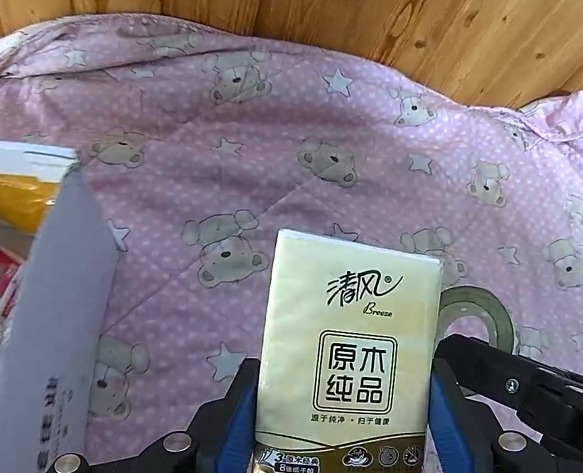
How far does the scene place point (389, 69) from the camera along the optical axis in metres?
0.361

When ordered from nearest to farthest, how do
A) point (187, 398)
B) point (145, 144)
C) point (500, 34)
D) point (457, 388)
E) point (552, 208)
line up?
point (457, 388)
point (187, 398)
point (145, 144)
point (500, 34)
point (552, 208)

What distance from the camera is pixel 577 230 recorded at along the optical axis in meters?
0.369

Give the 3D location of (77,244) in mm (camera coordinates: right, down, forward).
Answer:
(-111, 2, 178)

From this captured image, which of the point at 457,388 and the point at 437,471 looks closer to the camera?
the point at 457,388

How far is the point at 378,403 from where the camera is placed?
99 mm

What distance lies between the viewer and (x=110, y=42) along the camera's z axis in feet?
0.963

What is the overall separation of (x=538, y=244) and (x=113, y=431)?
0.427 metres

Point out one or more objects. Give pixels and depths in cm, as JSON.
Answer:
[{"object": "tissue pack", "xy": [350, 344], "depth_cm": 10.3}]

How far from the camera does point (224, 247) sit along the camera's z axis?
0.287 metres

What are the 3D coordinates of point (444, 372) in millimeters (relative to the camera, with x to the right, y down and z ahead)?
(45, 40, 103)

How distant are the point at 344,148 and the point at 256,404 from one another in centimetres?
28.1

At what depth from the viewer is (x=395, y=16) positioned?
32.2 centimetres

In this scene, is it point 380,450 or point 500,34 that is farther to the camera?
point 500,34

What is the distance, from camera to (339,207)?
318 mm

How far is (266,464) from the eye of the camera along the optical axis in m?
0.095

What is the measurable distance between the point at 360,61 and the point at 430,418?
337 mm

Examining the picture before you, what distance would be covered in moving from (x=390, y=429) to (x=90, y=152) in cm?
29.5
